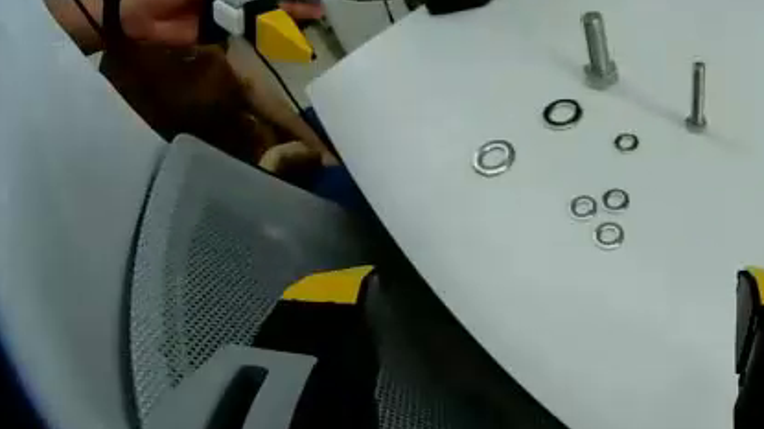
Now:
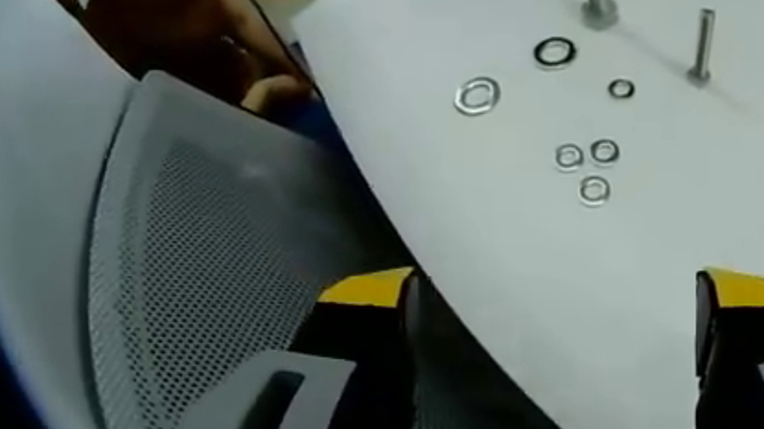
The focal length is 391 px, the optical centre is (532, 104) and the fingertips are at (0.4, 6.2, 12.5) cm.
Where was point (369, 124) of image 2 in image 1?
[392, 184]
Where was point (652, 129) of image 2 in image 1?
[659, 177]
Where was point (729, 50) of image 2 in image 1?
[724, 95]
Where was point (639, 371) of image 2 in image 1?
[671, 392]
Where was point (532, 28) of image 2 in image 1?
[539, 92]
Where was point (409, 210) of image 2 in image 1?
[437, 265]
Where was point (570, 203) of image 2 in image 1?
[588, 249]
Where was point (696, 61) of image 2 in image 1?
[692, 110]
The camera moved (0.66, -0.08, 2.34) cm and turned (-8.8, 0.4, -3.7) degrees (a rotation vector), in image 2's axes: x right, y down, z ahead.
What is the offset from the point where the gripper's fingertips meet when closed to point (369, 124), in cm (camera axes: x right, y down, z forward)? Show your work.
Same point in image 1: (392, 184)
Lens distortion: too large to triangulate
Depth by eye ~ 30.2 cm
Right of the camera ~ -13.5 cm
Down from the camera ~ 1.6 cm
From the fingertips = (right, down, depth) - fingertips = (-13.5, 1.6, 30.2) - (0.4, 6.2, 12.5) = (-13.9, -4.6, 17.7) cm
Between the fingers? no
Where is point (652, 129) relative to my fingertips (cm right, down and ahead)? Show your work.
Same point in image 1: (659, 177)
Lens distortion: small
Without the rotation = (659, 177) rotated by (8.8, -0.4, 3.7) degrees = (651, 124)
Parallax in y = 124 - 129 = -5 px, too small to triangulate
Depth by eye ~ 24.4 cm
Right of the camera ~ 7.8 cm
Down from the camera ~ 1.6 cm
From the fingertips = (right, down, depth) - fingertips = (7.8, 1.6, 24.4) - (0.4, 6.2, 12.5) = (7.4, -4.6, 11.9) cm
Between the fingers? no
